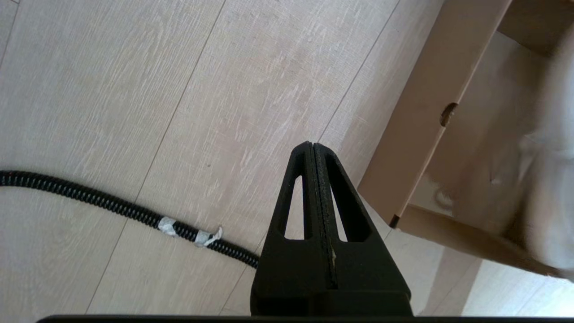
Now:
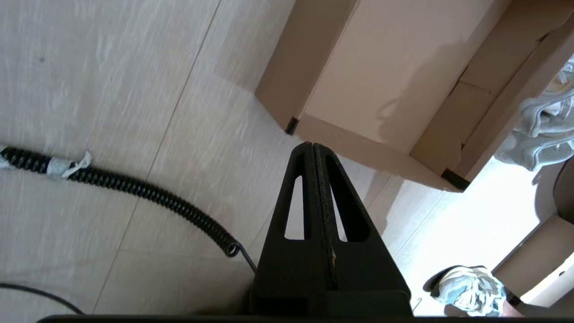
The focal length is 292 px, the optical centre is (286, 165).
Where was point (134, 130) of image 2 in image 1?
[254, 213]
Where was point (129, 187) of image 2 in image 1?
[242, 257]
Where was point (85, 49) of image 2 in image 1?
[235, 159]
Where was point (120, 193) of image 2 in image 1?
[235, 260]
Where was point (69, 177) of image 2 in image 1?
[207, 246]
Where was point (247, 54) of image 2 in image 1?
[342, 162]
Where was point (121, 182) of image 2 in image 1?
[239, 253]
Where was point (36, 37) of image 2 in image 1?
[210, 152]
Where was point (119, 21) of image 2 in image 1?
[259, 141]
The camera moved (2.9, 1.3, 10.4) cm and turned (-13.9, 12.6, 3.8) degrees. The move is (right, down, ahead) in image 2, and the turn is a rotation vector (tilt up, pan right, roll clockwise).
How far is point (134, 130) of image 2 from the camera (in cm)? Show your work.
In image 1: (254, 213)
Lens distortion: small
Without the rotation = (254, 213) rotated by (13.9, -12.6, -3.8) degrees = (188, 146)
Parallax in x = 188 - 134 = 54 px
Pixels from centre = 188 - 286 = -98 px
Depth = (focal length * move right - pixels from centre * move ahead) / parallax = (292 * 2.9 - (-98) * 10.4) / 54 = (846.8 - (-1019.2)) / 54 = 1866 / 54 = 34.6 cm
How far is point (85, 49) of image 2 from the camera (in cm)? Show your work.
In image 1: (235, 159)
Lens distortion: small
Without the rotation = (235, 159) rotated by (13.9, -12.6, -3.8) degrees = (159, 89)
Parallax in x = 159 - 85 = 74 px
Pixels from centre = 159 - 286 = -127 px
Depth = (focal length * move right - pixels from centre * move ahead) / parallax = (292 * 2.9 - (-127) * 10.4) / 74 = (846.8 - (-1320.8)) / 74 = 2167.6 / 74 = 29.3 cm
